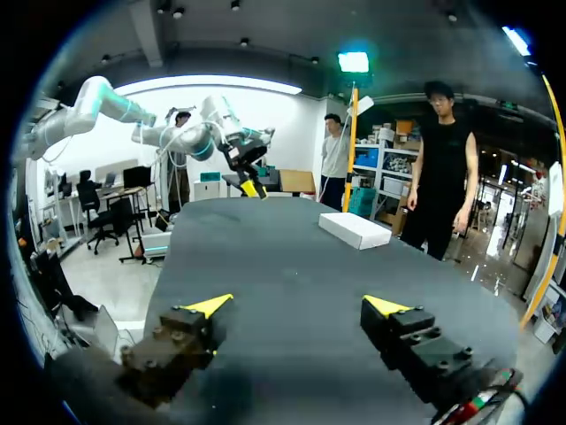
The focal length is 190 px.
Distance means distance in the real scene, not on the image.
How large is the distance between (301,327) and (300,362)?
59mm

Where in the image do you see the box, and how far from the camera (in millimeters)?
[354,230], 498 millimeters

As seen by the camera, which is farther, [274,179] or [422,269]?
[274,179]

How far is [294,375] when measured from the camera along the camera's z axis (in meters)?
0.156

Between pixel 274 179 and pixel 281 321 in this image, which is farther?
pixel 274 179

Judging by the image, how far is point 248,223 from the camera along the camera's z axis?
1.983 feet

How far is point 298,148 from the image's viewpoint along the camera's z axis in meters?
3.724

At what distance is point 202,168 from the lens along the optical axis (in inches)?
112.53

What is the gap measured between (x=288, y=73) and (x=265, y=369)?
13.094 feet

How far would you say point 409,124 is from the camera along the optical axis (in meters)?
2.148

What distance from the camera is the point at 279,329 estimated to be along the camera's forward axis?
22.1 centimetres

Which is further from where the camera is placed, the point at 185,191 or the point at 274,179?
the point at 185,191

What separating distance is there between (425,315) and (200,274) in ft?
1.139

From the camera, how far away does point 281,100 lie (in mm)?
3151

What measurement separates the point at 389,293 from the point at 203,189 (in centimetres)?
309.0

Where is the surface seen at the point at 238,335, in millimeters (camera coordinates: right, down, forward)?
(-74, 139, 202)

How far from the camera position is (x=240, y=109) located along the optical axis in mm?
2850

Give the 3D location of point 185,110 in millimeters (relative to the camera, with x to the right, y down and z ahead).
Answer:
(-1178, -1245, 1420)
